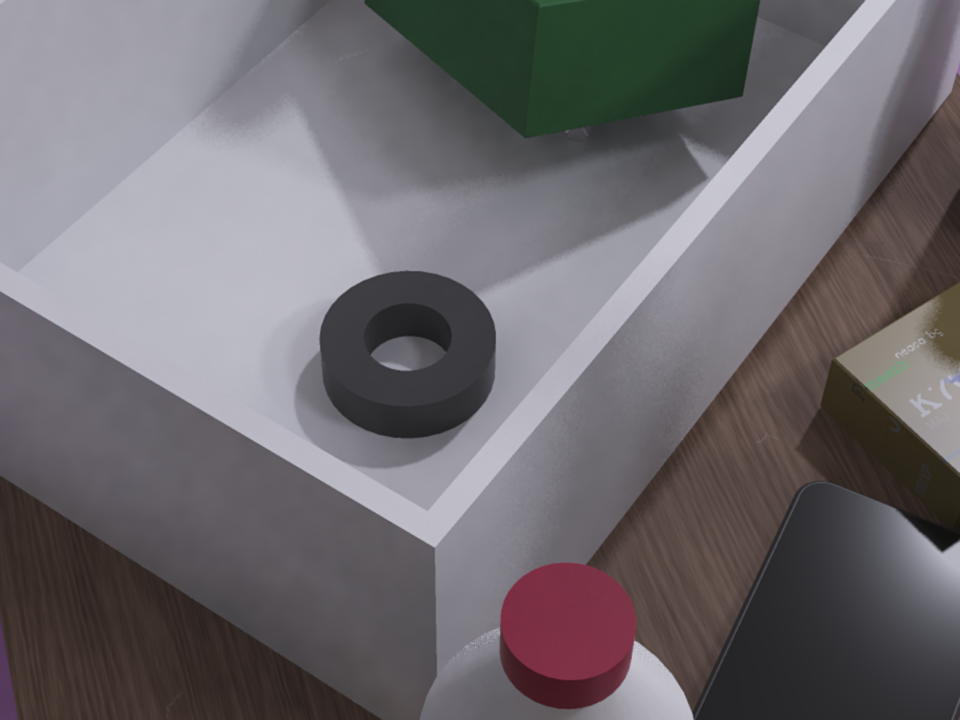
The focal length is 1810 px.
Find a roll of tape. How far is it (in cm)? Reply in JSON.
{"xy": [411, 391], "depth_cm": 64.2}
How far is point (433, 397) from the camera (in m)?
0.640
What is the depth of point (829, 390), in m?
0.656
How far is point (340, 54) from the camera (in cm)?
78.3
